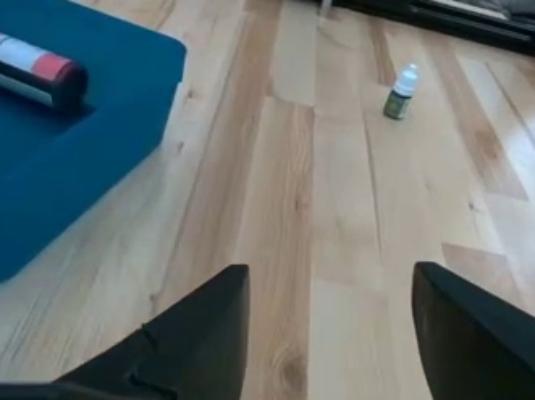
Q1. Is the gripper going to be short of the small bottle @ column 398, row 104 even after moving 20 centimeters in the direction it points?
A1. yes

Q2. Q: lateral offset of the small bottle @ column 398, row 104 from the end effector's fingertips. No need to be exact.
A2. right: 9 centimeters

